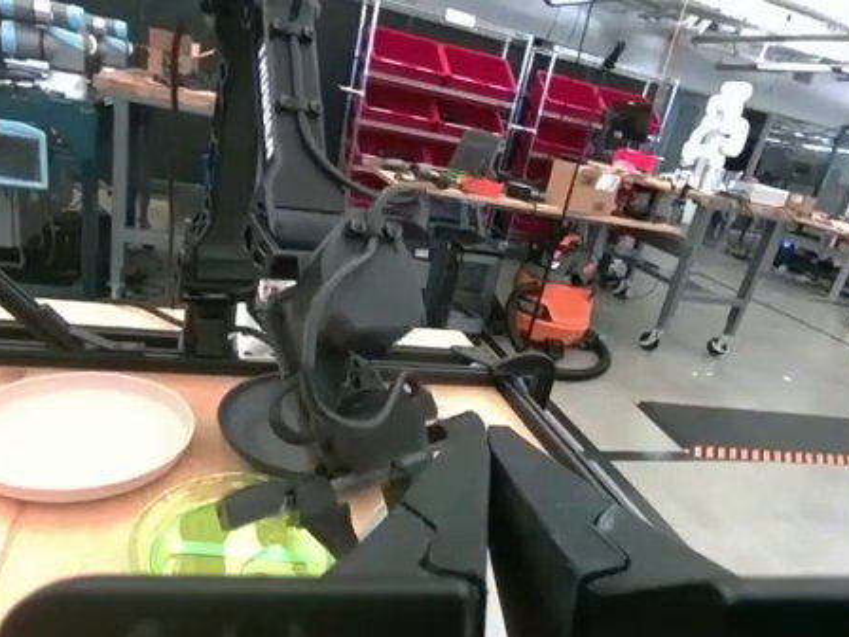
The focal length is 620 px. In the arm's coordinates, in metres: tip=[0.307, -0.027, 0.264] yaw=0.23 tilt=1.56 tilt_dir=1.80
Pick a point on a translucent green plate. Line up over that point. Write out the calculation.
Translucent green plate: at (180, 543)
Where the gripper would land: below the image
Offset right in the image ≈ -0.140 m
Offset up in the image ≈ 0.270 m
Image right, in the arm's axes = (cos(yaw), sin(yaw)) = (cos(0.23), sin(0.23)) = (0.974, 0.228)
Image up, in the arm's axes = (-sin(yaw), cos(yaw)) = (-0.228, 0.974)
Move = offset right · image right + offset up · image up = -0.140 · (0.974, 0.228) + 0.270 · (-0.228, 0.974) = (-0.198, 0.231) m
New position = tip + move = (0.307, -0.027) + (-0.198, 0.231) = (0.109, 0.204) m
Length of the move = √((-0.198)² + 0.231²) = 0.304 m
Already lined up (within 0.02 m)? 0.304 ≥ 0.02, so no
